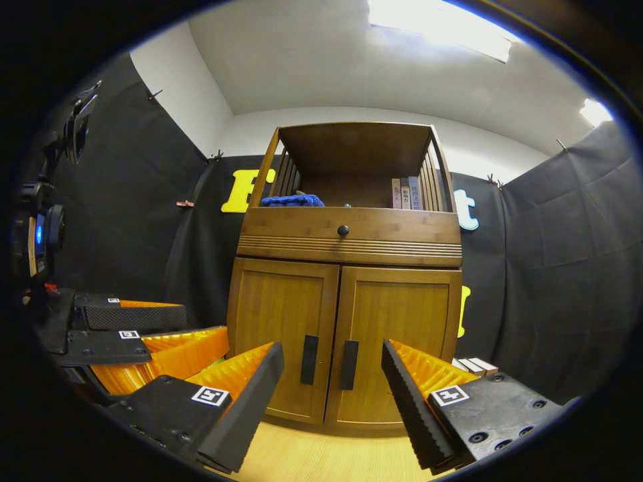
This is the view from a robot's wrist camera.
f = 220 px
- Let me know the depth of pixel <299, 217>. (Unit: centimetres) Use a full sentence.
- The distance between the lens and pixel <299, 217> is 54.9 centimetres.
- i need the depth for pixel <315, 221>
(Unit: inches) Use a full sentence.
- The distance between the lens and pixel <315, 221> is 21.1 inches.
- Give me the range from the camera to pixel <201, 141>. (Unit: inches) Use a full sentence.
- From where the picture was taken, pixel <201, 141> is about 70.6 inches away.
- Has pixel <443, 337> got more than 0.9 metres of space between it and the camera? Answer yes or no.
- no
